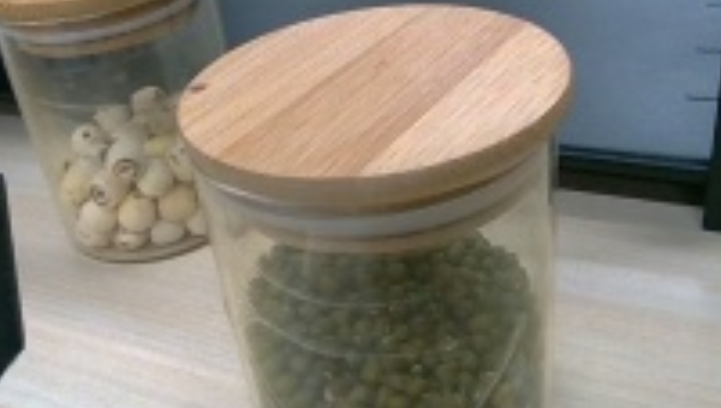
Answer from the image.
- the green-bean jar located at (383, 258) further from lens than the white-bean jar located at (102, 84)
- no
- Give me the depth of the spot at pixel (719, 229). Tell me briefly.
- From the viewpoint of this photo, the spot at pixel (719, 229) is 236 mm away.
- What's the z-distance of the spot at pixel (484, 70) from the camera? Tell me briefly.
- The estimated depth of the spot at pixel (484, 70) from the camera is 136 mm.
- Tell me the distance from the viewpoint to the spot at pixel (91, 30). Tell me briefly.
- From the lens, the spot at pixel (91, 30) is about 207 mm away.
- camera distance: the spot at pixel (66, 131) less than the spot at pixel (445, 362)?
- no
